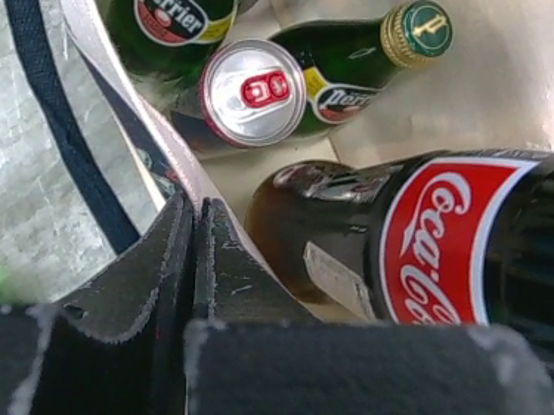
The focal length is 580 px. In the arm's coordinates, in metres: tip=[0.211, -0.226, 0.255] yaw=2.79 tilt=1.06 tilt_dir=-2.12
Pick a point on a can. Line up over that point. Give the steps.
Can: at (254, 93)
Going straight down, the gripper lands at: (94, 218)
Gap right in the picture ~ 0.056 m
Gap up in the picture ~ 0.058 m
Picture right, in the arm's axes = (cos(yaw), sin(yaw)) = (cos(2.79), sin(2.79)) = (-0.939, 0.344)
Picture up, in the arm's axes = (-sin(yaw), cos(yaw)) = (-0.344, -0.939)
Move = gap right * picture right + gap up * picture up = 0.056 * (-0.939, 0.344) + 0.058 * (-0.344, -0.939) = (-0.073, -0.035) m
Target = tip + move = (0.211, -0.226) + (-0.073, -0.035) = (0.138, -0.261) m
Distance to move = sqrt((-0.073)**2 + (-0.035)**2) = 0.081 m
Lined up to begin with (within 0.02 m)? 0.081 >= 0.02, so no
